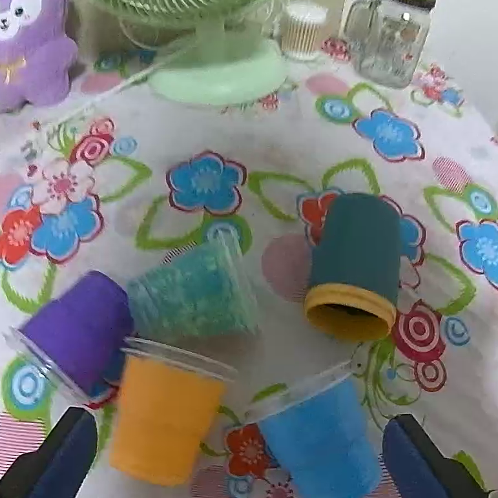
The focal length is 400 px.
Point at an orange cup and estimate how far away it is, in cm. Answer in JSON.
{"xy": [170, 394], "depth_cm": 22.0}
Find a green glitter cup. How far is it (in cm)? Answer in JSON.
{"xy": [199, 294], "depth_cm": 24.9}
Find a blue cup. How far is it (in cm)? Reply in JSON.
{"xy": [314, 425], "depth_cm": 21.2}
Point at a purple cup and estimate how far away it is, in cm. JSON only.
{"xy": [77, 332], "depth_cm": 24.0}
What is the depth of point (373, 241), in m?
0.277
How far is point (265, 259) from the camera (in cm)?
32.9
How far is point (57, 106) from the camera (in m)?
0.423
